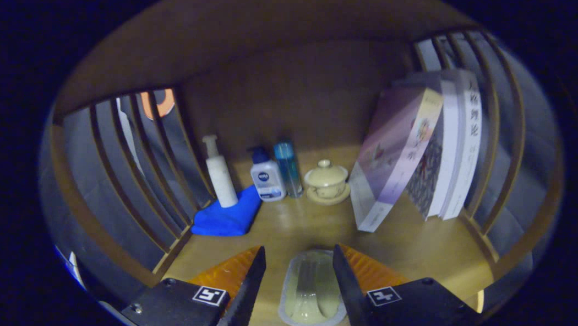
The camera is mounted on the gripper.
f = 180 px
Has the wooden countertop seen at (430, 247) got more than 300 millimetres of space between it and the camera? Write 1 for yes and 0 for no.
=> 0
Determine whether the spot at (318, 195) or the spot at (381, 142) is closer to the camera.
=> Looking at the spot at (318, 195) and the spot at (381, 142), the camera sits closer to the spot at (381, 142).
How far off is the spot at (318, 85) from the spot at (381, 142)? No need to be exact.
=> Taking depth into account, the spot at (381, 142) and the spot at (318, 85) are 165 millimetres apart.
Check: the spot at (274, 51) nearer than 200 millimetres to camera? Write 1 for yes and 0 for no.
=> 0
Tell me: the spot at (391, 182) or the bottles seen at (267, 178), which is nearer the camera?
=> Between the bottles seen at (267, 178) and the spot at (391, 182), the nearer to the camera turns out to be the spot at (391, 182).
